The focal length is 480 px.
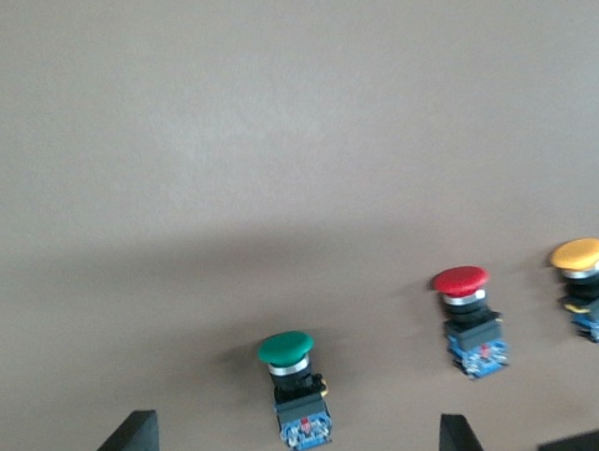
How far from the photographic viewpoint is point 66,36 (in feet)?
1.047

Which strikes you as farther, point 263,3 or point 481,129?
point 481,129

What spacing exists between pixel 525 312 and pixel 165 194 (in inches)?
11.36

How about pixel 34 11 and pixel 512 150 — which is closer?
pixel 34 11

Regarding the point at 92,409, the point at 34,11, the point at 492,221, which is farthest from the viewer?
the point at 492,221

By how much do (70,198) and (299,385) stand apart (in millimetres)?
197

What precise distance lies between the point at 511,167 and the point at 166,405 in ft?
1.021

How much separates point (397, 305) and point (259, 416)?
13.2cm

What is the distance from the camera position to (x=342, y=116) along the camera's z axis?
34.2 cm

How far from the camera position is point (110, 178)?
12.93 inches

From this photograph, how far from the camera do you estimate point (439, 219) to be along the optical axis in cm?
35.6

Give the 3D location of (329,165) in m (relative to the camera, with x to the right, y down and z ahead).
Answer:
(0.022, -0.042, 0.344)

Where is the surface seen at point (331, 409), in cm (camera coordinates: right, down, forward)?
(2.5, 14.0, 35.9)

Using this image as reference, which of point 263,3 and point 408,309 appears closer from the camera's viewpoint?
point 263,3

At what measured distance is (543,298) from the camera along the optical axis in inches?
14.60

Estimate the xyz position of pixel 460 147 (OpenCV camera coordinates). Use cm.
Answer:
(12.0, -5.8, 35.3)

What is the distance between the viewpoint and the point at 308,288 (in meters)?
0.349

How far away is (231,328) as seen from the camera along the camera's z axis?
0.345 metres

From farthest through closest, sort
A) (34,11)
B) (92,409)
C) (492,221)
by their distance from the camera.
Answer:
(492,221)
(92,409)
(34,11)

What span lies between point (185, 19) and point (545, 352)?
36.8 cm

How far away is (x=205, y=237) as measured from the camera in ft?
1.110

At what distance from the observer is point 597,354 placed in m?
0.381

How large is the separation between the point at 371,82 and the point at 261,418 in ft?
0.844
